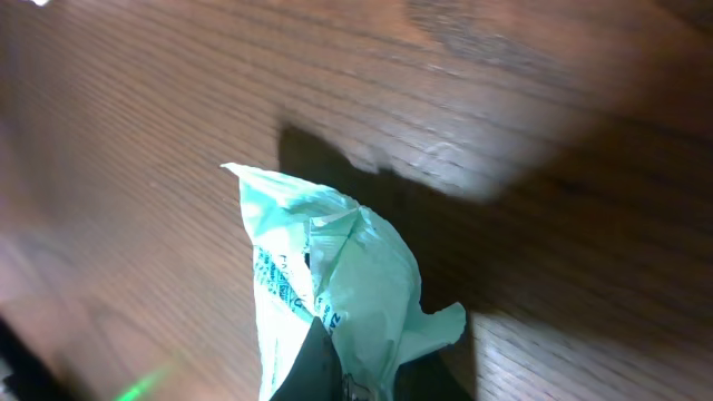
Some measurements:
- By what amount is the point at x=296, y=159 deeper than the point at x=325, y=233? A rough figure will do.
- 3 centimeters
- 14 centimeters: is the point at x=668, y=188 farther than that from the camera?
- No
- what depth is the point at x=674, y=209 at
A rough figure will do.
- 7 centimeters
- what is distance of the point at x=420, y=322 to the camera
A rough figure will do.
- 8 centimeters
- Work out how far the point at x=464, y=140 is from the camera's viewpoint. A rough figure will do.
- 8 centimeters
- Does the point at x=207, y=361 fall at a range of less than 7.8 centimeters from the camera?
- No
